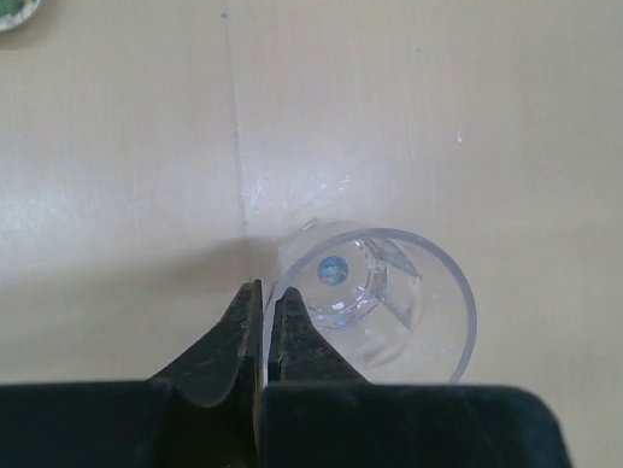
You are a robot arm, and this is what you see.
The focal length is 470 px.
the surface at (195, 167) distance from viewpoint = 9.0 in
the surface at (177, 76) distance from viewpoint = 8.9 in
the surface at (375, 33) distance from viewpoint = 10.7 in
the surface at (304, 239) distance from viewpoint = 9.8 in
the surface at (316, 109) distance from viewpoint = 10.0 in
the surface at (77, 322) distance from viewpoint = 8.1 in
